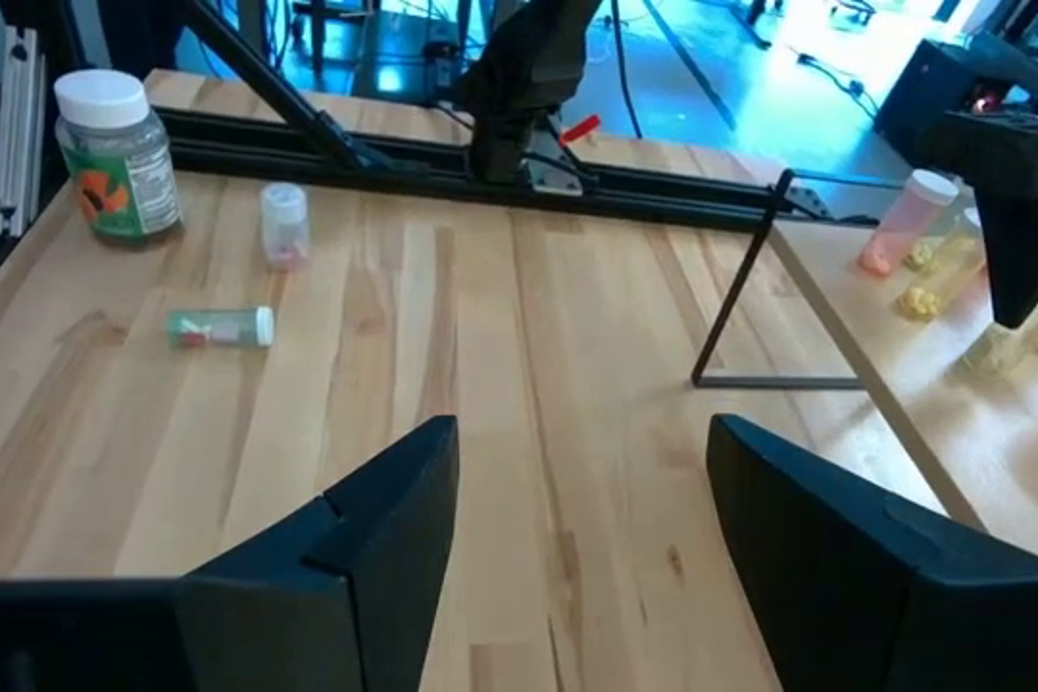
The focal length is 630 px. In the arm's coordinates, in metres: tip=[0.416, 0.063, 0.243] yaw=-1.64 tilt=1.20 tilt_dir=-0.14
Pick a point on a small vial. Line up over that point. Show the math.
Small vial: at (200, 327)
Where the gripper would land: below the picture
Gap right in the picture ≈ -0.199 m
Gap up in the picture ≈ 0.241 m
Picture right, in the arm's axes = (cos(yaw), sin(yaw)) = (cos(-1.64), sin(-1.64)) = (-0.069, -0.998)
Picture up, in the arm's axes = (-sin(yaw), cos(yaw)) = (0.998, -0.069)
Move = gap right × picture right + gap up × picture up = -0.199 × (-0.069, -0.998) + 0.241 × (0.998, -0.069) = (0.254, 0.182) m
Target = tip + move = (0.416, 0.063) + (0.254, 0.182) = (0.670, 0.245) m
Distance to move = √(0.254² + 0.182²) = 0.312 m
Lined up before the move (within 0.02 m)? 0.312 ≥ 0.02, so no
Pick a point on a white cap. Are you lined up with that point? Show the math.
White cap: at (102, 95)
Where the gripper would land: below the picture
Gap right in the picture ≈ -0.278 m
Gap up in the picture ≈ 0.333 m
Picture right, in the arm's axes = (cos(yaw), sin(yaw)) = (cos(-1.64), sin(-1.64)) = (-0.069, -0.998)
Picture up, in the arm's axes = (-sin(yaw), cos(yaw)) = (0.998, -0.069)
Move = gap right × picture right + gap up × picture up = -0.278 × (-0.069, -0.998) + 0.333 × (0.998, -0.069) = (0.352, 0.254) m
Target = tip + move = (0.416, 0.063) + (0.352, 0.254) = (0.768, 0.317) m
Distance to move = √(0.352² + 0.254²) = 0.434 m
Lined up (within 0.02 m)? 0.434 ≥ 0.02, so no
